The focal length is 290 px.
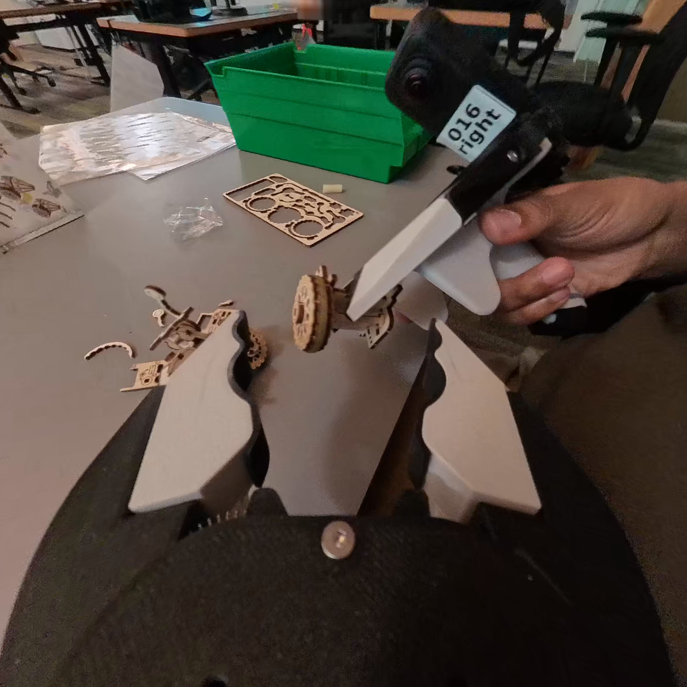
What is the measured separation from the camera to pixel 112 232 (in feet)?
1.064

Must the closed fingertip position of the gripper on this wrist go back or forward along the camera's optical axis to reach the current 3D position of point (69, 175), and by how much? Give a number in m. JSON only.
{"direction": "forward", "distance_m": 0.253}

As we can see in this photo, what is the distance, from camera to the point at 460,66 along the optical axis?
161 millimetres

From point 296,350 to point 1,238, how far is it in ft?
1.130

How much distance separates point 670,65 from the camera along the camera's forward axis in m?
1.113

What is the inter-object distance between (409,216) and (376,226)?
0.151 feet

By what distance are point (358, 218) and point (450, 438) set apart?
31.9cm

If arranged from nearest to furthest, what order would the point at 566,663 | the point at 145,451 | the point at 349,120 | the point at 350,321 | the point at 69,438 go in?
the point at 566,663
the point at 145,451
the point at 350,321
the point at 69,438
the point at 349,120

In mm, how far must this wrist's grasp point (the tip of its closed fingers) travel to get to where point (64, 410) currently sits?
203

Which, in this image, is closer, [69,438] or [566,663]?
[566,663]

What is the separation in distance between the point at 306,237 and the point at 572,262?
0.780 ft

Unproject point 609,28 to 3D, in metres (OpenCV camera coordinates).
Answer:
(0.943, -1.113, 1.020)

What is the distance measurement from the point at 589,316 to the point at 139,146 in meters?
0.656

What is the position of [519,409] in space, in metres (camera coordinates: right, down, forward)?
(0.050, 0.019, 0.081)

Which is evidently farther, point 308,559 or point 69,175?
point 69,175

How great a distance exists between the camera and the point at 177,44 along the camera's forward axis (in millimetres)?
1708

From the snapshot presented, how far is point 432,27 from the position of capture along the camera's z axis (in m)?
0.155

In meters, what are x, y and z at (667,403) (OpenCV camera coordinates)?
(0.146, 0.027, 0.130)

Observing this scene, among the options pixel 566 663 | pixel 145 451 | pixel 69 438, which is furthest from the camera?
pixel 69 438

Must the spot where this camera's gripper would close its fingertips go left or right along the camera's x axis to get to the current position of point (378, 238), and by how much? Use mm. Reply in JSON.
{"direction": "right", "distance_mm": 39}

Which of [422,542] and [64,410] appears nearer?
[422,542]

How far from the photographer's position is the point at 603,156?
2284 millimetres

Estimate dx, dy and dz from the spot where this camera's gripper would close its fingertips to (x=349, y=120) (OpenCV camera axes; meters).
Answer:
(0.008, -0.260, 0.202)

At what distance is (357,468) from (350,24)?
140.66 inches

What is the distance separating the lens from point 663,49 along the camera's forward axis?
114.0 centimetres

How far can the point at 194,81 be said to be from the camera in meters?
2.960

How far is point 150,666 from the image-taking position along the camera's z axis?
0.038 metres
